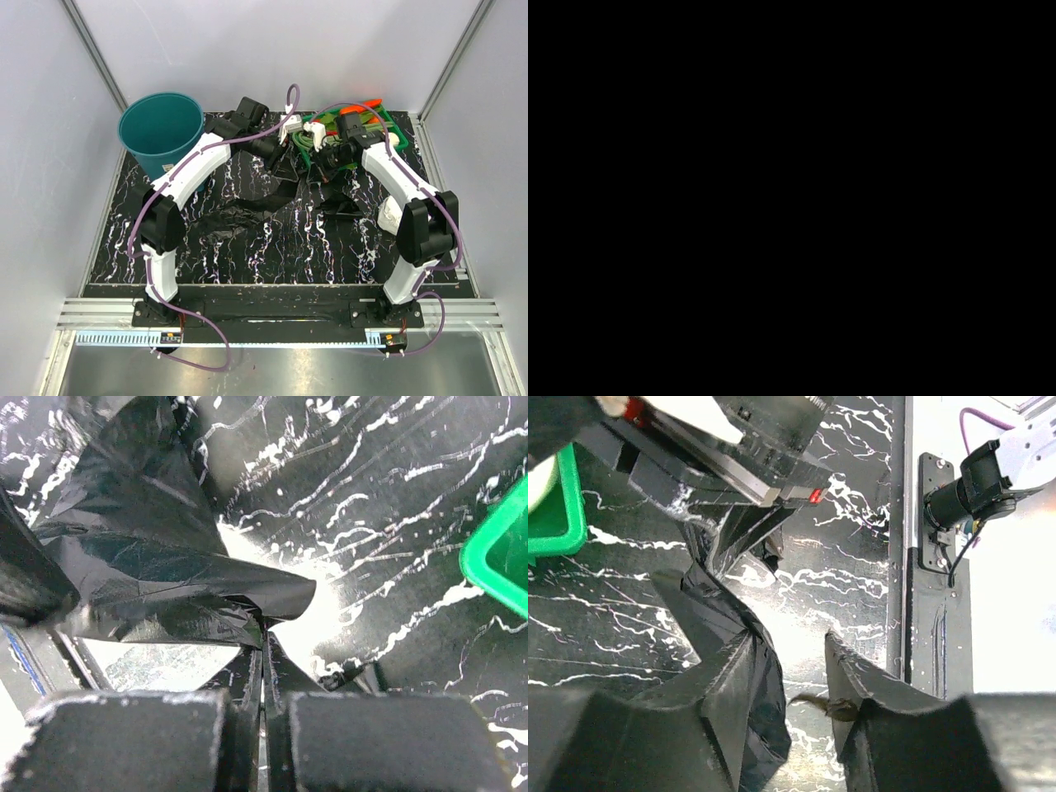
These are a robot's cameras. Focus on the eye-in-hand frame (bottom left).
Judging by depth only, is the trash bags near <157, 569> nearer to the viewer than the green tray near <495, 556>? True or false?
True
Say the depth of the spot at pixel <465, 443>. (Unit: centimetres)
It's about 23.7 cm away.
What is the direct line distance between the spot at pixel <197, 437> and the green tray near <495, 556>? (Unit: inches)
Around 10.8 in, point to point.
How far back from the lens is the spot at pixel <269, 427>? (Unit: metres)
Close to 0.282 m.
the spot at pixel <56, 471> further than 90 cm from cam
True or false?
False
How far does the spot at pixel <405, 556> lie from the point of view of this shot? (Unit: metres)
Depth: 0.260 m.
